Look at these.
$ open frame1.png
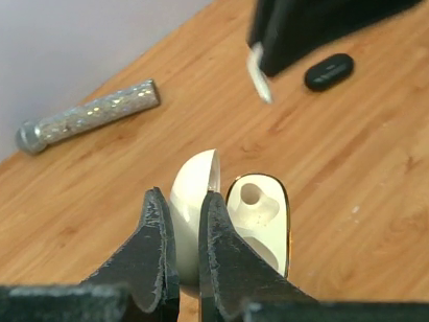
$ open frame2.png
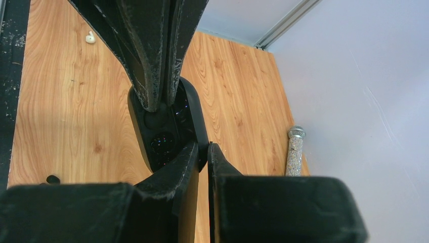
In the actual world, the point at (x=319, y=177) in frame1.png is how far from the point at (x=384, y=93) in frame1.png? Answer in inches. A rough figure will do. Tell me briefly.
~5 in

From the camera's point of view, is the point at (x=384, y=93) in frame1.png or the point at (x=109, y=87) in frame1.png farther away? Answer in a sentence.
The point at (x=109, y=87) in frame1.png is further away.

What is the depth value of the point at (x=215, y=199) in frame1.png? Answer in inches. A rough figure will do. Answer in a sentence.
The camera is 5 in from the point at (x=215, y=199) in frame1.png.

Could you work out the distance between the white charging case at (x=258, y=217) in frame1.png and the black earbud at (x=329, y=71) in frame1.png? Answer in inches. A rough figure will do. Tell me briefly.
Approximately 17 in.

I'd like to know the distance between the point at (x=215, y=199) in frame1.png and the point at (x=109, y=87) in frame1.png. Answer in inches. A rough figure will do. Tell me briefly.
Roughly 26 in.

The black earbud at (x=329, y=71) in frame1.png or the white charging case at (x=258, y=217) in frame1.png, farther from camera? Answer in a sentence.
The black earbud lies farther out.

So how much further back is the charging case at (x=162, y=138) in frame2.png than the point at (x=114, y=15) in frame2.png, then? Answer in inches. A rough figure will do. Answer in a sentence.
That's about 2 in.

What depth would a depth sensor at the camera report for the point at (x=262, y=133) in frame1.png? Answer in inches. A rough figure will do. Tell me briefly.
Close to 22 in.

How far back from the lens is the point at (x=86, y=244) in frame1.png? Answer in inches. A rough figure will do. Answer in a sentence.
Its depth is about 21 in.

